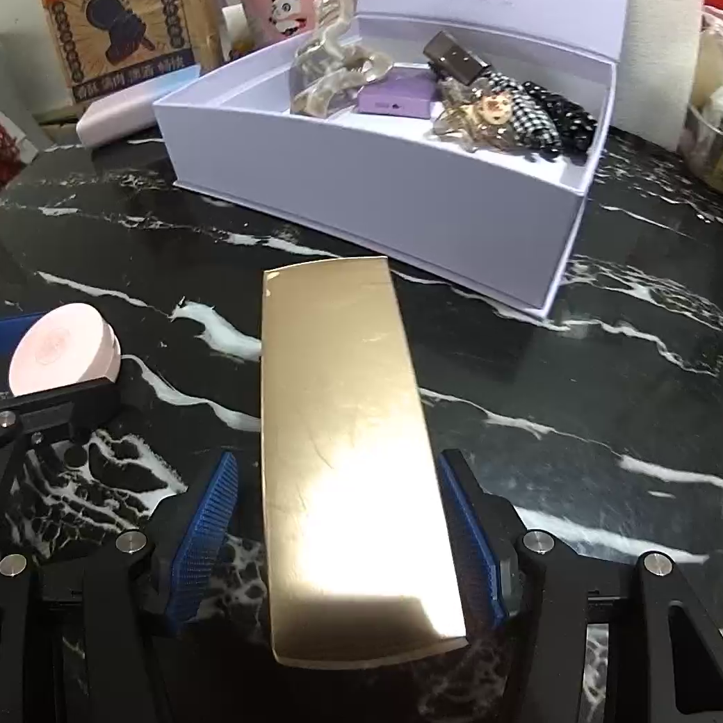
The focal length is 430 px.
How wide does the hand have to open to take the gold Dove chocolate box located at (351,447)? Tell me briefly.
Maybe 42mm.

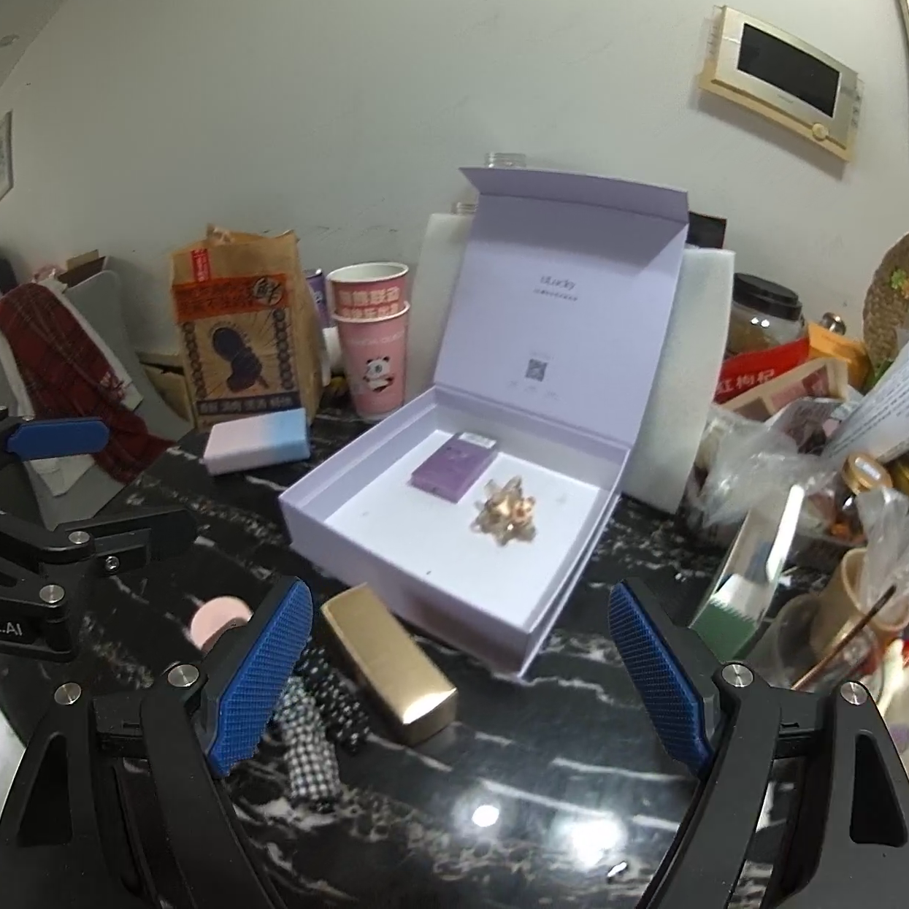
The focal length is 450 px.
How wide does the hand have to open to take the gold flower-shaped hair clip located at (504,520)? Tell me briefly.
Maybe 49mm.

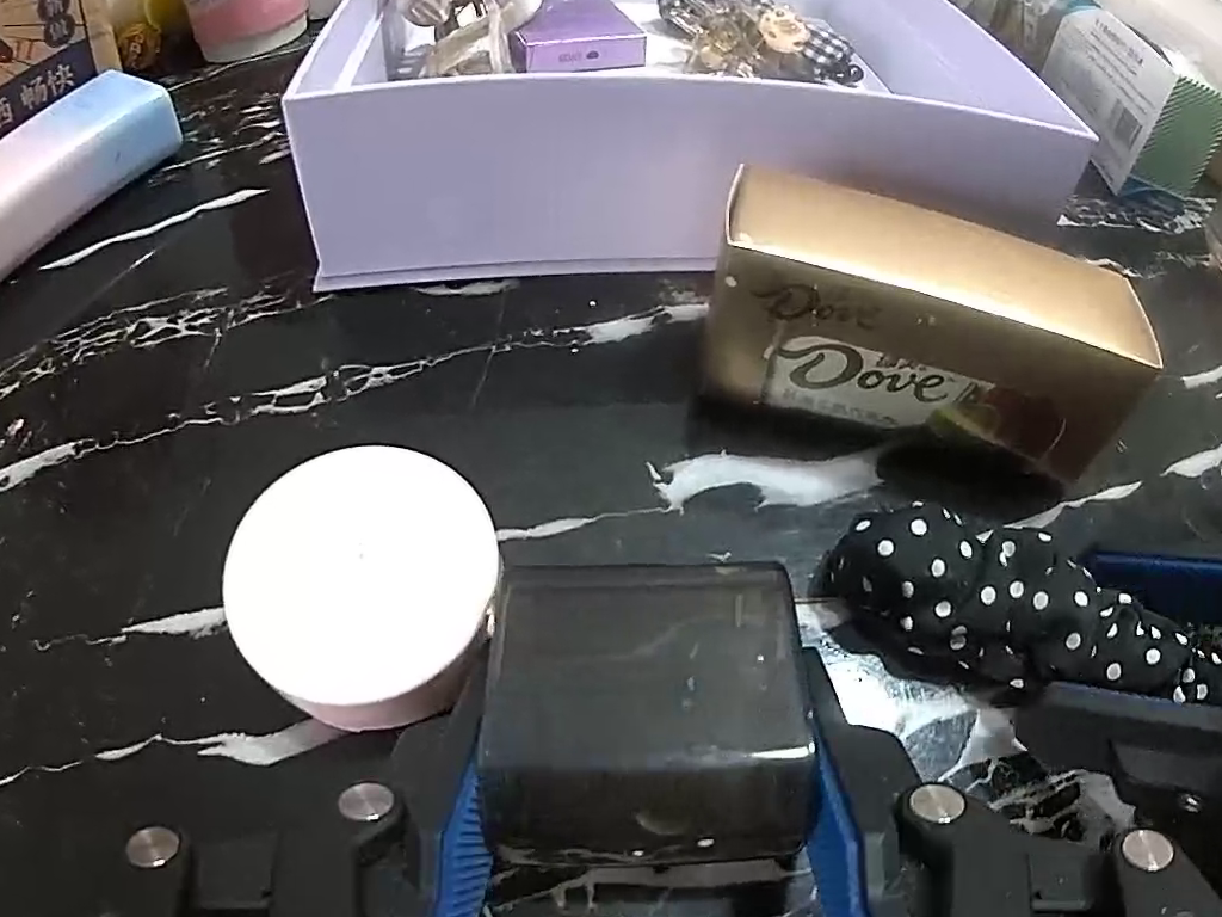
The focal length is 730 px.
How wide does the hand have to open to take the smoky translucent box located at (648,701)? Tell me briefly.
Maybe 44mm.

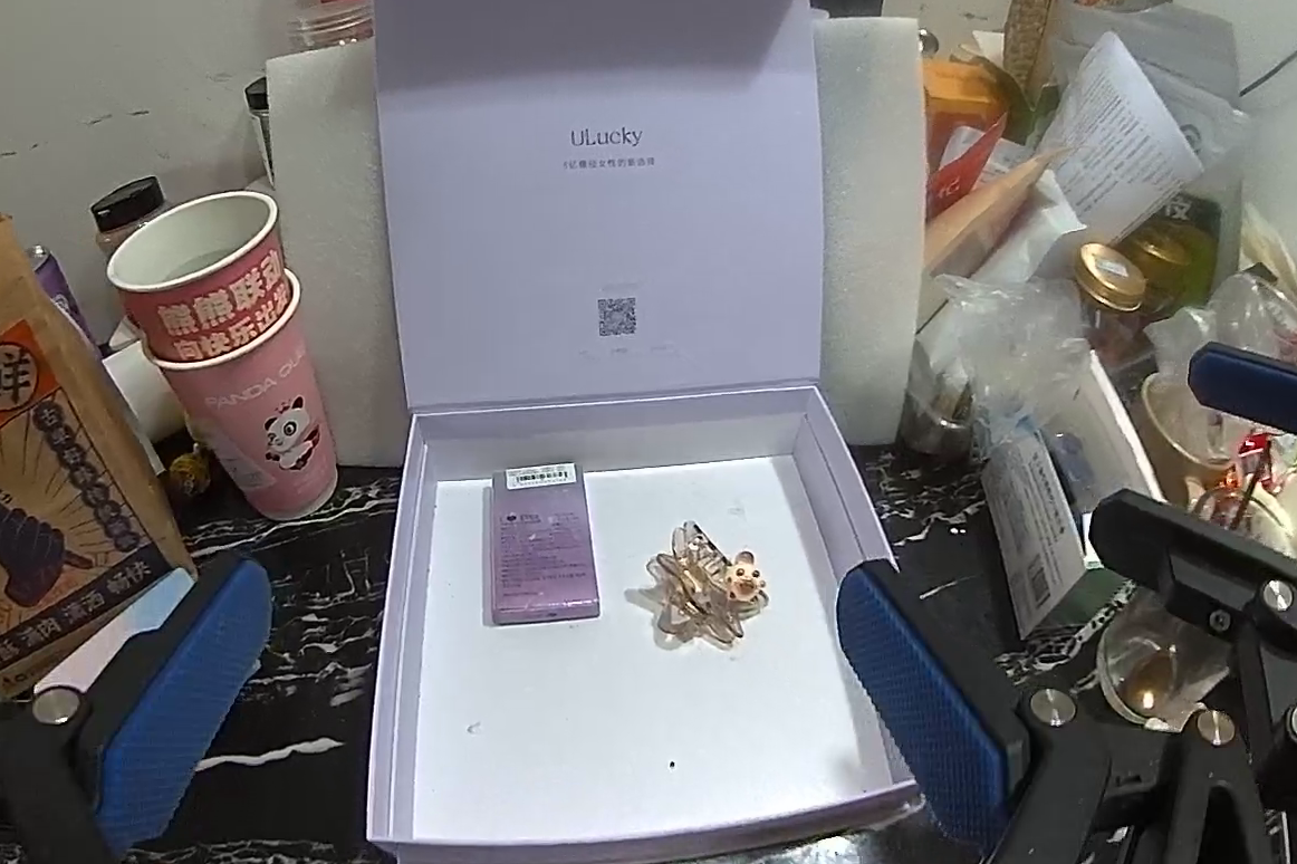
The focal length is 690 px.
How wide does the hand have to open to take the small purple carton located at (543,549)? Tell me briefly.
Maybe 56mm.

